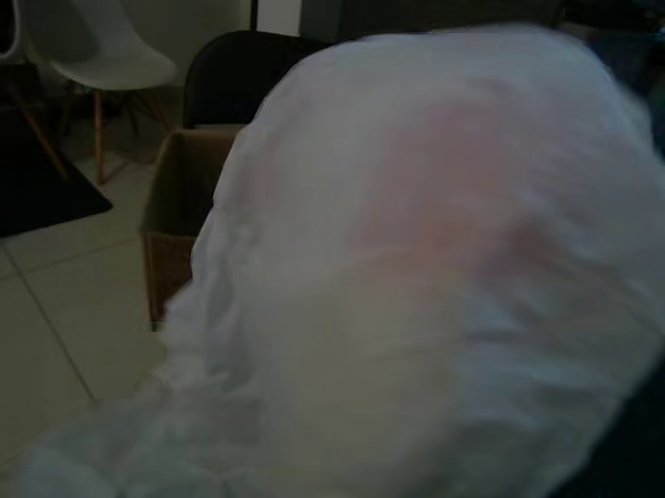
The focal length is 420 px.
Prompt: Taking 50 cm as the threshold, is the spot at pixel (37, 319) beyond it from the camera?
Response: yes

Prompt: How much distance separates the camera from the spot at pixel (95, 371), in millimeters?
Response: 933 mm

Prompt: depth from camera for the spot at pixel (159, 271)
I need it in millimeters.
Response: 497 mm

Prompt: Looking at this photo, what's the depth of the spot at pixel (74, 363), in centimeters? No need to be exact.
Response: 94 cm

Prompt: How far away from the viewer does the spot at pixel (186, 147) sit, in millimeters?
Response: 722 mm

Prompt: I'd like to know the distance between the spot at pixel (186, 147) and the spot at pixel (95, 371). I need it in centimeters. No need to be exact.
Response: 57 cm

